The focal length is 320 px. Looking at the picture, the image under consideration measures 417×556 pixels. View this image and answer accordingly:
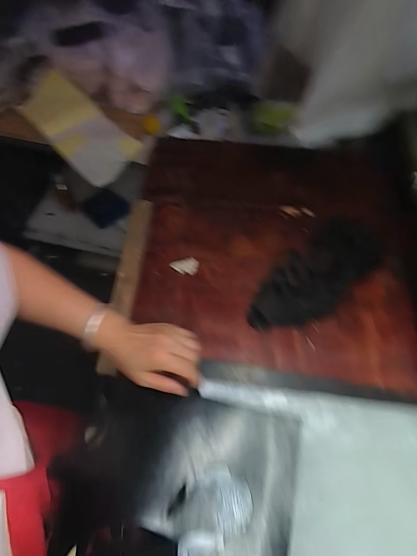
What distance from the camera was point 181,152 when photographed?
713 mm

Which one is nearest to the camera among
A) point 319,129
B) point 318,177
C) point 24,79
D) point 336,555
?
point 336,555

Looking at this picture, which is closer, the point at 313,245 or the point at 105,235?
the point at 313,245

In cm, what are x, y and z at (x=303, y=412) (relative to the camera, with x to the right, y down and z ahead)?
(12.8, 18.3, 42.8)

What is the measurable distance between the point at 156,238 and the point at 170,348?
0.856 feet

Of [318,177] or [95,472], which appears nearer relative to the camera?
[95,472]

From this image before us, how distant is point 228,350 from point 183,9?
0.998 metres

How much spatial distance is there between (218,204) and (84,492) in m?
0.526

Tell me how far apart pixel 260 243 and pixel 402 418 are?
36.1 centimetres

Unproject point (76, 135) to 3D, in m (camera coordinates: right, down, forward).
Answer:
(-0.403, -0.436, 0.981)

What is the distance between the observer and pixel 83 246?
134.4 centimetres

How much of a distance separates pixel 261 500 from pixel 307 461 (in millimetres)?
75

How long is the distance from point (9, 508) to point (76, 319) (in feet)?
0.721

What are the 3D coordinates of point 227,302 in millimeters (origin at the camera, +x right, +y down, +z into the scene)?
(33, 43, 543)

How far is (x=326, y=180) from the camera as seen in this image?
0.689 metres

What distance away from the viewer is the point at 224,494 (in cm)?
37.6

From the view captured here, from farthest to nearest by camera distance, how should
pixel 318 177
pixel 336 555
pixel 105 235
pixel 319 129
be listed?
pixel 105 235
pixel 318 177
pixel 319 129
pixel 336 555

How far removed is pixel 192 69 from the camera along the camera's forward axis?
93.9cm

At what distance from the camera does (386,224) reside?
582mm

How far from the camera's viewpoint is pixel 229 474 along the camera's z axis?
1.274 feet

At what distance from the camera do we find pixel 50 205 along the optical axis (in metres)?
1.278

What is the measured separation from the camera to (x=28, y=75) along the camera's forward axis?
93.4 centimetres
